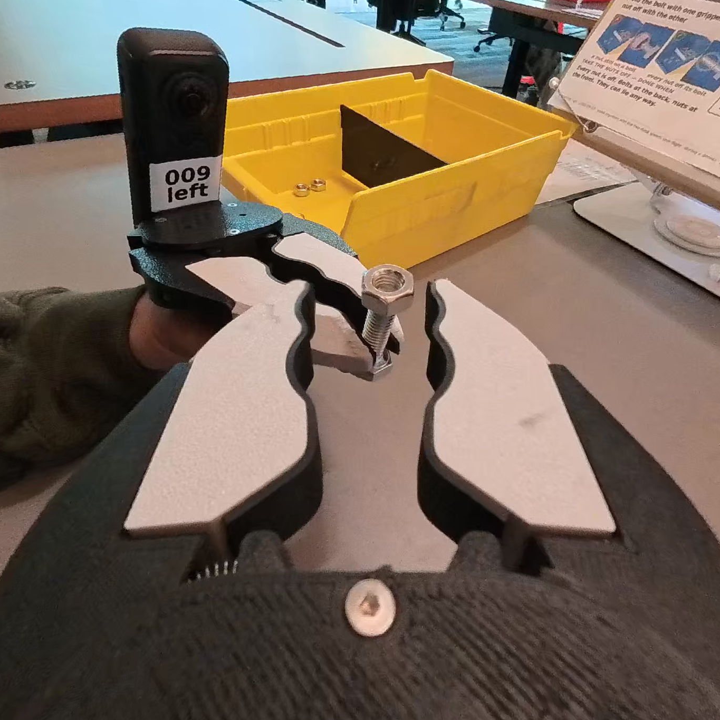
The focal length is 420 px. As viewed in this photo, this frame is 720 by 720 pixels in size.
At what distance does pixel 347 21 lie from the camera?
936 millimetres

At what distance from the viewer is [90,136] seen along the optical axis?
22.38 inches

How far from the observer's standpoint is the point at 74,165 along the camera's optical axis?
484 millimetres

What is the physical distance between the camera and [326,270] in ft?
0.59

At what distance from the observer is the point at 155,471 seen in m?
0.07

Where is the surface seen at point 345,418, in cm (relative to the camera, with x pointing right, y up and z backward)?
(-0.9, -3.5, -28.3)

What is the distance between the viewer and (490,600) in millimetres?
54

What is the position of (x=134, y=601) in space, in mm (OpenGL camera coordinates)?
(-28, -30, -59)

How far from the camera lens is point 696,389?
0.31 meters

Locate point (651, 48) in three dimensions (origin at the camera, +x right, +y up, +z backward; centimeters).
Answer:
(26.2, 28.1, -34.2)

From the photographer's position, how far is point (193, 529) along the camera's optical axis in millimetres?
66

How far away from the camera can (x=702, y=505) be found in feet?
0.84

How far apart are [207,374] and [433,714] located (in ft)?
0.22

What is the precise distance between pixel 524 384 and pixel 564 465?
0.02 m

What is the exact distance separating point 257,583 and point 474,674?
0.03 meters
